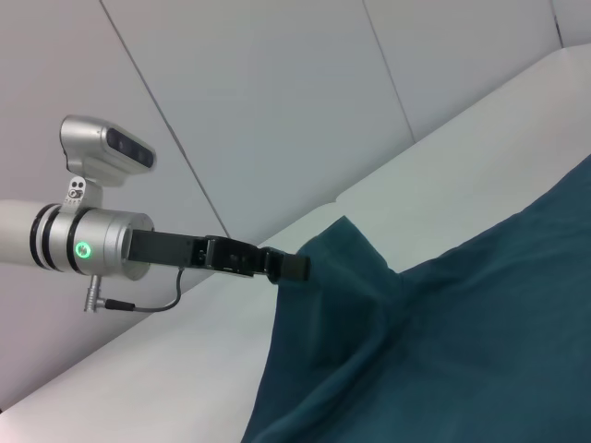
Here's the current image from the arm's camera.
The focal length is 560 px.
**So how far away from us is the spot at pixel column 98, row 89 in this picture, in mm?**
Maybe 775 mm.

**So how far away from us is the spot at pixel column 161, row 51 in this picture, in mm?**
Maybe 801 mm.

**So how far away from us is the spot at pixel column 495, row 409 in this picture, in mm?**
Maybe 389 mm.

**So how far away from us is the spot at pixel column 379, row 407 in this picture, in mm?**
Maybe 438 mm.

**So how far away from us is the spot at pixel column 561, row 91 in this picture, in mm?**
Maybe 902 mm.

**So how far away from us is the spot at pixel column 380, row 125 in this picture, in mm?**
Maybe 987 mm.

